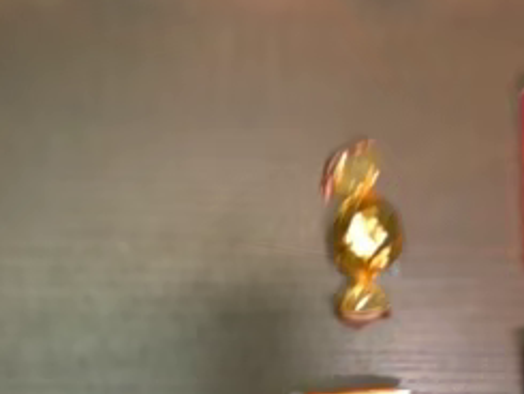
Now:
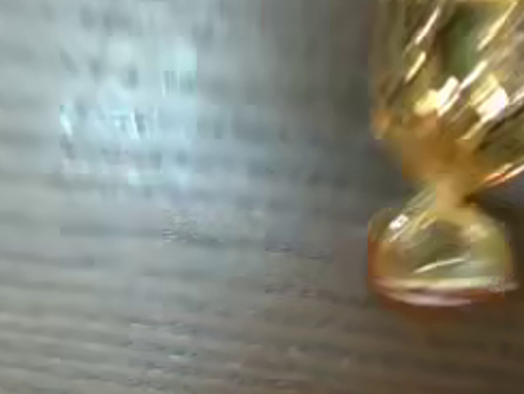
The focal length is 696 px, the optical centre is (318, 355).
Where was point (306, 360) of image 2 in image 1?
[319, 351]
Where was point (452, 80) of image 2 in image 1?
[359, 234]
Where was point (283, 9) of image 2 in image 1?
[296, 220]
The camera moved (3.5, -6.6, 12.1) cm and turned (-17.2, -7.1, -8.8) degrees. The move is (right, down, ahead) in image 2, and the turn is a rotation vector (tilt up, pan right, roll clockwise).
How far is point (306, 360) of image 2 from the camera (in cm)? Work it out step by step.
In image 1: (319, 351)
Lens distortion: small
With the camera's turn undone = (319, 351) rotated by (17.2, 7.1, 8.8) degrees = (426, 142)
Parallax in y = 142 - 360 = -218 px
Pixels from centre = 142 - 355 = -213 px
Depth = (focal length * move down - pixels from centre * move ahead) / parallax = (696 * (-6.6) - (-213) * 12.1) / (-218) = (-4593.6 - (-2577.3)) / (-218) = -2016.3 / (-218) = 9.2 cm
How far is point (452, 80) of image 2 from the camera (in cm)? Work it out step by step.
In image 1: (359, 234)
Lens distortion: small
With the camera's turn undone = (359, 234) rotated by (17.2, 7.1, 8.8) degrees = (494, 12)
Parallax in y = 12 - 80 = -68 px
Pixels from centre = 12 - 355 = -343 px
Depth = (focal length * move down - pixels from centre * move ahead) / parallax = (696 * (-6.6) - (-343) * 12.1) / (-68) = (-4593.6 - (-4150.3)) / (-68) = -443.3 / (-68) = 6.5 cm
